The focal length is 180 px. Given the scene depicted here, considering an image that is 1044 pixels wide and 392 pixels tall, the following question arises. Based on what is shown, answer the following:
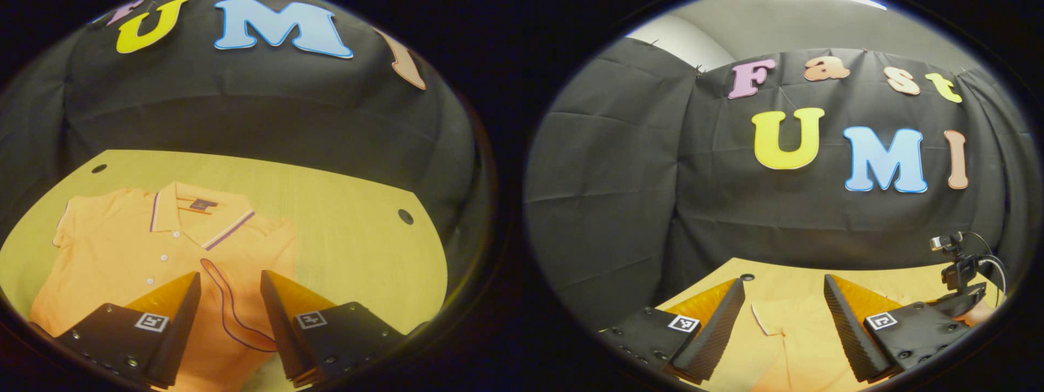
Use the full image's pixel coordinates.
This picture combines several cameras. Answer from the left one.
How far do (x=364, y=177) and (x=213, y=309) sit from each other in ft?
1.655

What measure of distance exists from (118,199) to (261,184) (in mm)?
281

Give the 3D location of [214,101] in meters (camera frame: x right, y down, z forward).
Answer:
(-0.106, -0.278, 0.372)

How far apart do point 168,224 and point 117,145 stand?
0.540 metres

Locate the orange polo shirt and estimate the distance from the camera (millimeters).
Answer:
[135,256], 170 millimeters

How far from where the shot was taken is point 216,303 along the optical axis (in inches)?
5.66

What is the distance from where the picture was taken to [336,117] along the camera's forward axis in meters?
0.363

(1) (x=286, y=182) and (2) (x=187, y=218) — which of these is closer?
(2) (x=187, y=218)

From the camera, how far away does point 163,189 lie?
0.889ft

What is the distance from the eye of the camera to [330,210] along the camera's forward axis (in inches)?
11.72

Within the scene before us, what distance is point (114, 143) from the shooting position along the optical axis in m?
0.455

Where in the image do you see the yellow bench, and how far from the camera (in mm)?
[348, 239], 243 mm

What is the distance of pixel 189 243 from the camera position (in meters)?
0.203

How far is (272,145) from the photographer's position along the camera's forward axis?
43.2cm

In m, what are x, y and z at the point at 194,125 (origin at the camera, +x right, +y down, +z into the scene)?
(-0.174, -0.222, 0.417)

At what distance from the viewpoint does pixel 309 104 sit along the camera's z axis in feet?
1.161

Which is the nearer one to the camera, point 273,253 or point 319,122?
point 273,253

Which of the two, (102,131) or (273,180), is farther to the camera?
(102,131)

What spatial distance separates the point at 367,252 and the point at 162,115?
0.609m
